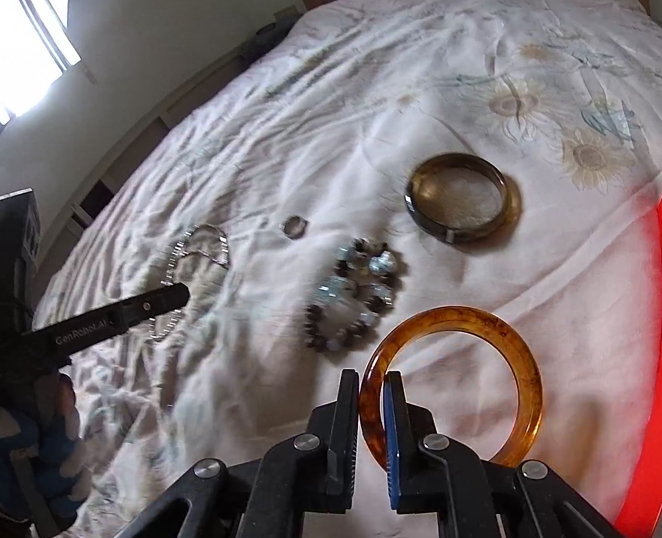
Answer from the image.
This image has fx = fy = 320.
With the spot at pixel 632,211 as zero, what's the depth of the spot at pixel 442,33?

0.355 m

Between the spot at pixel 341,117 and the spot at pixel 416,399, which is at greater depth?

the spot at pixel 341,117

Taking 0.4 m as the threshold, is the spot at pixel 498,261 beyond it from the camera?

no

